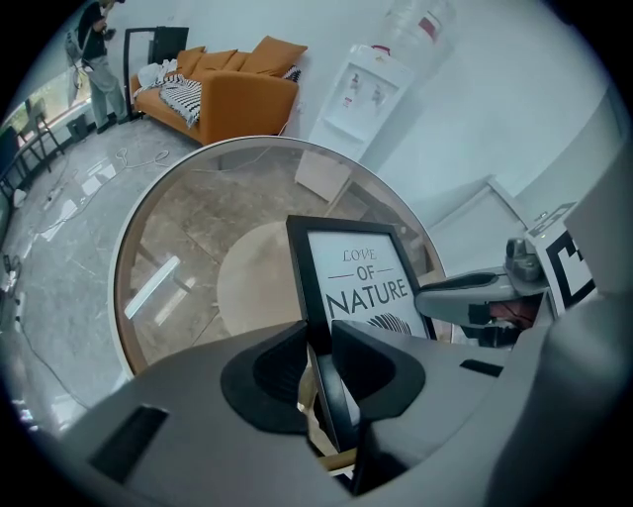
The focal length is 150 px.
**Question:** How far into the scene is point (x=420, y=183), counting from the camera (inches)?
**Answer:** approx. 34.2 inches

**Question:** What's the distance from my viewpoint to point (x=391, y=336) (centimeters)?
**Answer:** approx. 6.9 centimeters

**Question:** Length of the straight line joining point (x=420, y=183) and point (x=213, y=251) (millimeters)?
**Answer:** approx. 1298 millimeters

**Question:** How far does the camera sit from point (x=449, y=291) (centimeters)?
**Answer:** approx. 11.2 centimeters

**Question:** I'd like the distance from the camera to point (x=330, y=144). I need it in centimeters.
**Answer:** approx. 68.2 centimeters

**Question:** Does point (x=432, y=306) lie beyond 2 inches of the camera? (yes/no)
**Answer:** yes

